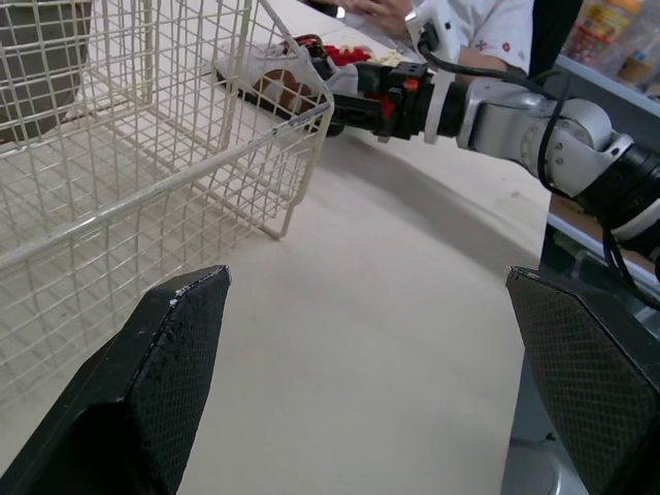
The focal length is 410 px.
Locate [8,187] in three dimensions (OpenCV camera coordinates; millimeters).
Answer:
(-202, -37, 250)

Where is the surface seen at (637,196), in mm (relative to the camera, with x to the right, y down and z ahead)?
(234, -38, 307)

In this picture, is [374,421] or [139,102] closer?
[374,421]

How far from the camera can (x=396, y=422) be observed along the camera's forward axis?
0.734 feet

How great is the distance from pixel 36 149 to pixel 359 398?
0.272m

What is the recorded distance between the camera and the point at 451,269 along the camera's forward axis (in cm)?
33.1

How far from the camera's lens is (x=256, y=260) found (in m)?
0.275

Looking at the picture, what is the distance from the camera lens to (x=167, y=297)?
7.4 centimetres

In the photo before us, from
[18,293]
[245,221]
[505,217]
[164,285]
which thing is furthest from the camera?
[505,217]

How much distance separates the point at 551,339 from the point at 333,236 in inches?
9.40

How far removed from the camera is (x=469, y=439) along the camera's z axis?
23.1cm

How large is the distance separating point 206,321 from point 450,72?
31.5 centimetres

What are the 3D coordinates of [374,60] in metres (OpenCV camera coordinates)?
(0.047, -0.202, 0.438)

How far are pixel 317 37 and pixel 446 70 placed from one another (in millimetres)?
155

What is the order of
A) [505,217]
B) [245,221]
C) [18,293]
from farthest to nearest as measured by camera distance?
1. [505,217]
2. [245,221]
3. [18,293]

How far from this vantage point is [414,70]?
360 millimetres

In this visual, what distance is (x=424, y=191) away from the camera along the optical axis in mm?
403

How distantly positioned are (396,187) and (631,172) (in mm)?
187

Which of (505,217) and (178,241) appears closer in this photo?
(178,241)

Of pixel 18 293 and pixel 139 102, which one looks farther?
pixel 139 102

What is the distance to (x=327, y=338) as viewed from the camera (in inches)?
9.79

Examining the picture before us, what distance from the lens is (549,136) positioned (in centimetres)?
31.3

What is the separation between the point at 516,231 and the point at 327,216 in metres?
0.203
